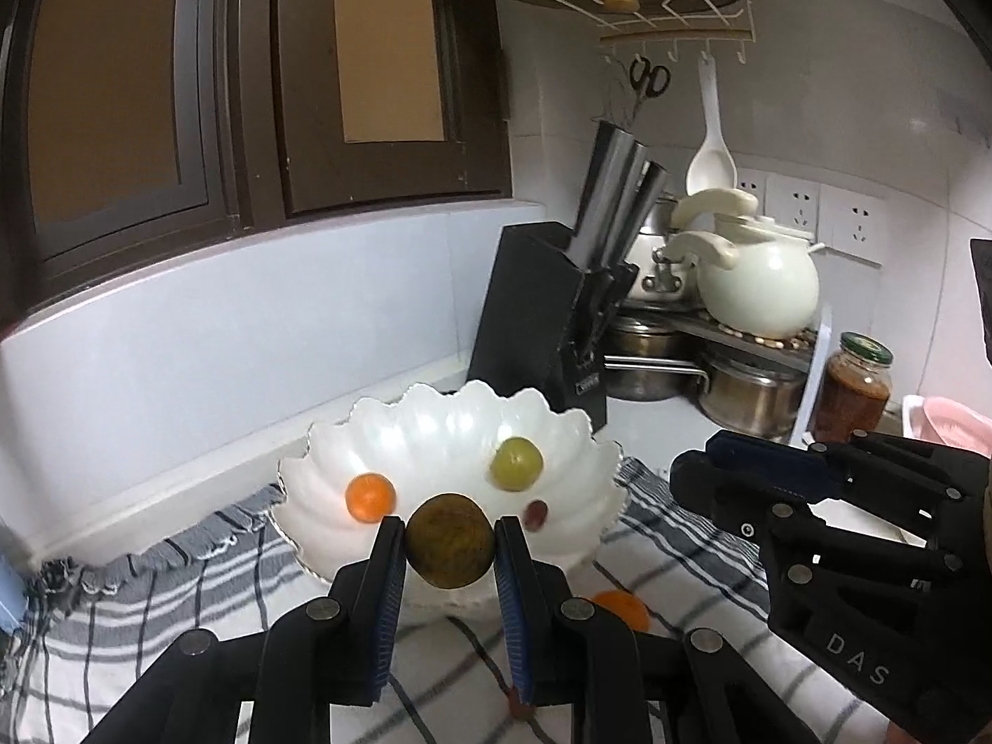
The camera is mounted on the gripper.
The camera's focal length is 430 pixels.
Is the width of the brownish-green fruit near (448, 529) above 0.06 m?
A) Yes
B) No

B

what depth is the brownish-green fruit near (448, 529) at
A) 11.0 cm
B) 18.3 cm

A

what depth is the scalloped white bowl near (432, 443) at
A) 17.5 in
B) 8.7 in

A

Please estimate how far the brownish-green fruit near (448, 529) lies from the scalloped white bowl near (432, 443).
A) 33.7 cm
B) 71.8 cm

A

